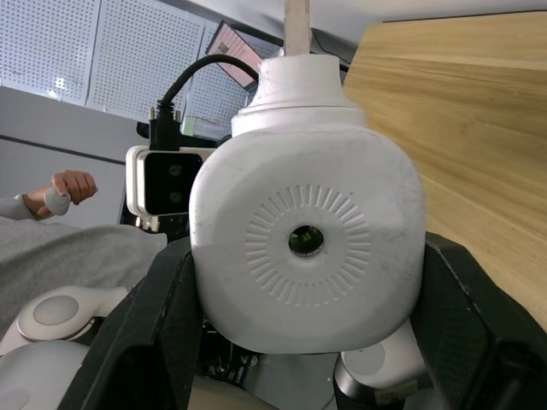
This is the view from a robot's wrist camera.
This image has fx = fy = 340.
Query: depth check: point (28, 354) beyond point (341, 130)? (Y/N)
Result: Y
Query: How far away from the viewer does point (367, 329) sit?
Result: 3.2 inches
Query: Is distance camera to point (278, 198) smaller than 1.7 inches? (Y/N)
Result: N
